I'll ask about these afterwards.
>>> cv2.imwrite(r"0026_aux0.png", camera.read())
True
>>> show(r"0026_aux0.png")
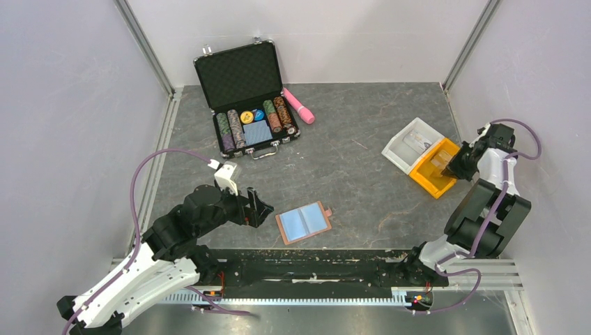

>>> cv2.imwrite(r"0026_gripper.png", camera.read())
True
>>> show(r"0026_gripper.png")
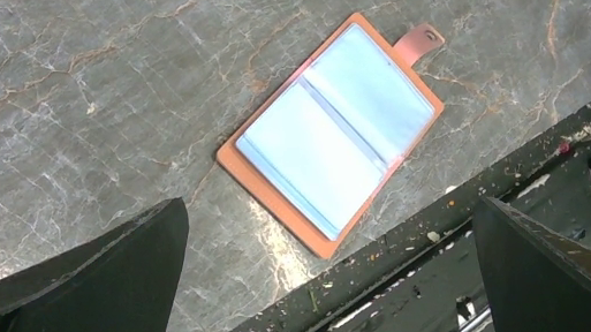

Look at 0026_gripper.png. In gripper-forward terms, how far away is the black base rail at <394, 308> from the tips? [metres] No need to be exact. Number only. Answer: 0.06
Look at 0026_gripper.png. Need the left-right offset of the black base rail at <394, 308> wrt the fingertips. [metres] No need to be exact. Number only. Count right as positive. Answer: +0.04
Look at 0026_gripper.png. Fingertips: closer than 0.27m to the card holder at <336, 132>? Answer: yes
